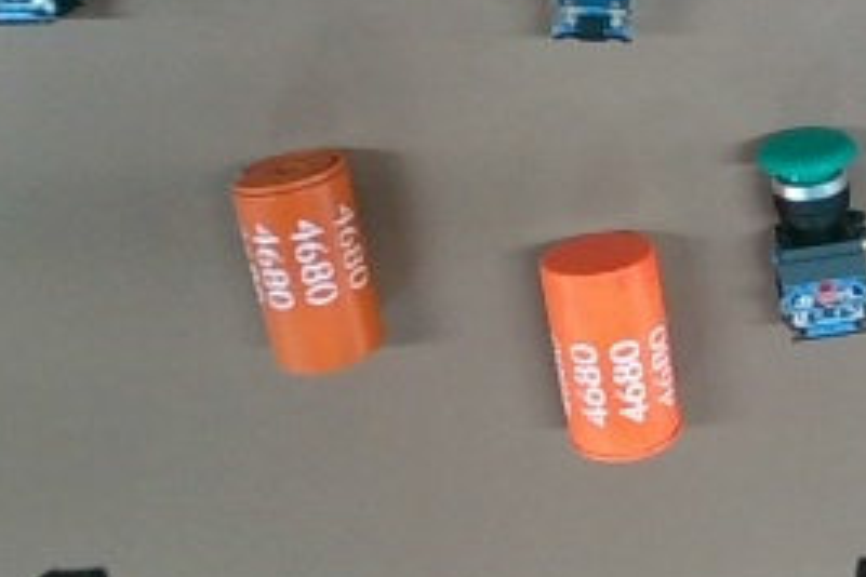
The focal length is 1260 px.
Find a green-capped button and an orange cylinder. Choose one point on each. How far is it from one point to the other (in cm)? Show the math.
Green-capped button: pixel (809, 153), depth ≈ 47.5 cm
Orange cylinder: pixel (296, 209), depth ≈ 47.5 cm
Difference in the image plane ≈ 19.4 cm
Depth difference = 47.5 - 47.5 = 0.0 cm
Straight-line distance = √(difference in the image plane² + depth difference²) = √(19.4² + 0.0²) = 19.4 cm
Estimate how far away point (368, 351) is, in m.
0.500
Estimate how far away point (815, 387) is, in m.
0.529
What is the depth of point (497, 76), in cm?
49.9
